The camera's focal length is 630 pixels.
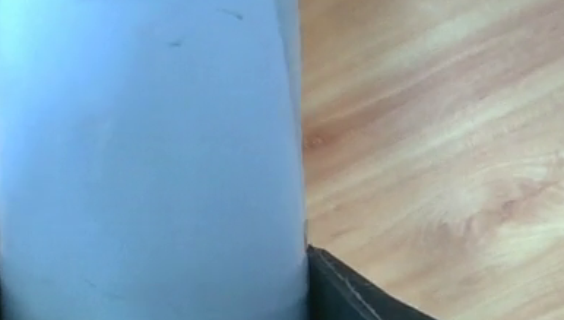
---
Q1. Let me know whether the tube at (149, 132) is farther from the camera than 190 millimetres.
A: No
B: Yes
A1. A

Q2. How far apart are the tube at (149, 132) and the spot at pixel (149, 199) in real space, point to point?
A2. 11 millimetres

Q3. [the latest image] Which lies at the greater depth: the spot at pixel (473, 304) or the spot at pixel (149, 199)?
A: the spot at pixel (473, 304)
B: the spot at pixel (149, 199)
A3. A

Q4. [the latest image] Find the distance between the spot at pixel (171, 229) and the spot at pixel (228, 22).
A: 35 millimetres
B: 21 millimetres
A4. A

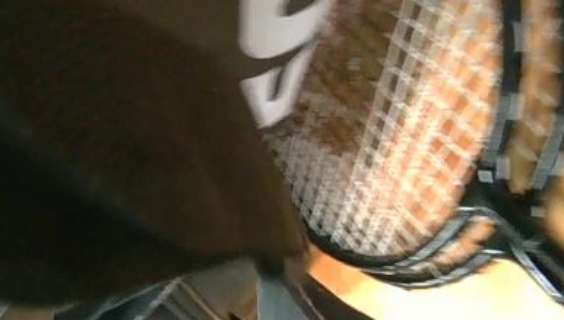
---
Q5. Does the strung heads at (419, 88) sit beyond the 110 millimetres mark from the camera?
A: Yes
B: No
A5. A

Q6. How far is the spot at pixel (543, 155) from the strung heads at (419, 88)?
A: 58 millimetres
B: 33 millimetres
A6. A

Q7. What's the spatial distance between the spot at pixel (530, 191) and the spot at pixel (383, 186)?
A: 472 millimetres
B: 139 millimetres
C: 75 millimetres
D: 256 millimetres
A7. C

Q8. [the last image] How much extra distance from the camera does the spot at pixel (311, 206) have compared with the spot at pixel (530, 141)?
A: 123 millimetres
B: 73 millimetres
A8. A

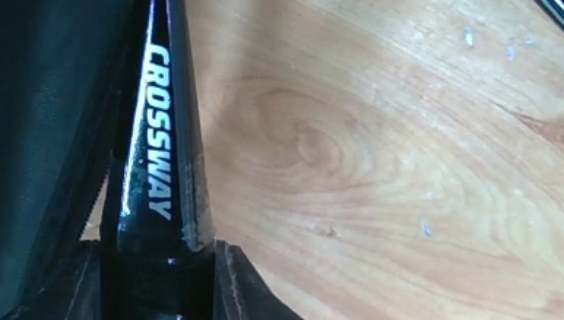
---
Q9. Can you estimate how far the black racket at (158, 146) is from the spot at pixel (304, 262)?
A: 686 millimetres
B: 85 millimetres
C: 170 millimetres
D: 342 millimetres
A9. B

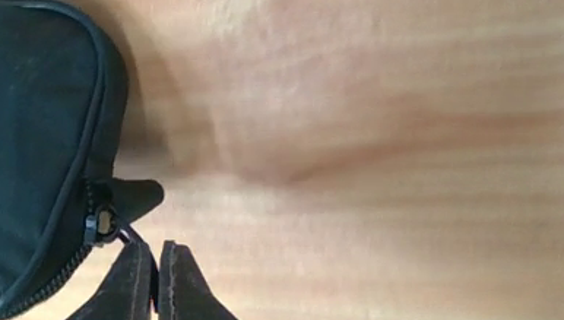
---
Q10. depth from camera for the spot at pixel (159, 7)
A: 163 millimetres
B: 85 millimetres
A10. A

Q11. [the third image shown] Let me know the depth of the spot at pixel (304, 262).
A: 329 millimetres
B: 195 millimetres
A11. B

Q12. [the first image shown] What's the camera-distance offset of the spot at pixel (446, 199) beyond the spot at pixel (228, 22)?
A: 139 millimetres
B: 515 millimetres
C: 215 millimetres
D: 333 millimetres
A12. A

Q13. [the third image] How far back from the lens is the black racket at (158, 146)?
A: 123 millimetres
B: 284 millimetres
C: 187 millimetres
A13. A

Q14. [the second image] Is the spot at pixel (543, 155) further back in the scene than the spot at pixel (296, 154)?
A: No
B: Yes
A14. A

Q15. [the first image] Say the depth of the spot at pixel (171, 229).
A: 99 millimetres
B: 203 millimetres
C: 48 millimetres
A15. A

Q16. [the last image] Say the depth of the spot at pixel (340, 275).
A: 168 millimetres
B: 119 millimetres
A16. A

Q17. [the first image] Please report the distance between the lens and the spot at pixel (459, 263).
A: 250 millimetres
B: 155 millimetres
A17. A

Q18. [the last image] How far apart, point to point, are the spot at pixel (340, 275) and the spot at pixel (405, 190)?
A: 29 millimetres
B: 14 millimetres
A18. A

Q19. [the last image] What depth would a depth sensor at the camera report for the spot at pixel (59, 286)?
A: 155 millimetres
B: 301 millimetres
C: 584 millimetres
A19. A

